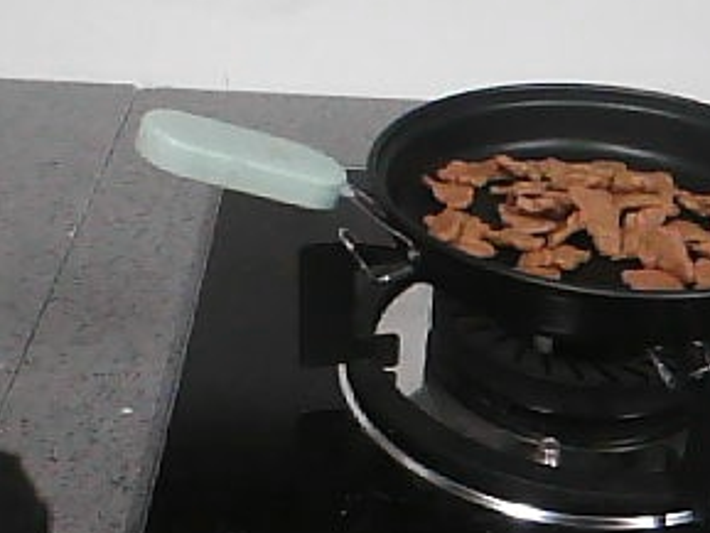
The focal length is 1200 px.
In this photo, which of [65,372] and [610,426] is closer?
[610,426]

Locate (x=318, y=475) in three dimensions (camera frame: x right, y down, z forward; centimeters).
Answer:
(-1.2, 7.0, 40.4)

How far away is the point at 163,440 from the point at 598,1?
0.373m

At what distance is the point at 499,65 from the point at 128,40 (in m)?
0.207

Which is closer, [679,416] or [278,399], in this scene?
[679,416]

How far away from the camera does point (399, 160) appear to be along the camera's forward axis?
17.30 inches

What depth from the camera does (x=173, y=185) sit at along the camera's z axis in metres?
0.587

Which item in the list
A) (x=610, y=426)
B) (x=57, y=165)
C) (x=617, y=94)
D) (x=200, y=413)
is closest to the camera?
(x=610, y=426)

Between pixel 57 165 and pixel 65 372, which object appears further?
pixel 57 165

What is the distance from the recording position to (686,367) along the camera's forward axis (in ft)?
1.201

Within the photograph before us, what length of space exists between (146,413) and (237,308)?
2.84 inches

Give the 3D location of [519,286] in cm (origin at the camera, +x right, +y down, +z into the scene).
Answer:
(4.8, 0.6, 35.0)

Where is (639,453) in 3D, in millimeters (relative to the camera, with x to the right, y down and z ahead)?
(95, 62, 395)

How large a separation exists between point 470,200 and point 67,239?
19.9 cm

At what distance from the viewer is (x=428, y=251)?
14.54 inches

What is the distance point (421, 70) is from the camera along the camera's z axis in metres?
0.683

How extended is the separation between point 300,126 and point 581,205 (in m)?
0.269

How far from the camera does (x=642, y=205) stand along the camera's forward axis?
0.418 meters

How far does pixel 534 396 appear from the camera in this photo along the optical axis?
0.400 m

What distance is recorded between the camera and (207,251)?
53.6cm

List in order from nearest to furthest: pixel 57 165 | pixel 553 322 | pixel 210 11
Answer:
pixel 553 322 → pixel 57 165 → pixel 210 11

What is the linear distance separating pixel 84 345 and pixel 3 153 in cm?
17.8

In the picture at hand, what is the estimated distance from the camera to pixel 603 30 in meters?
0.668
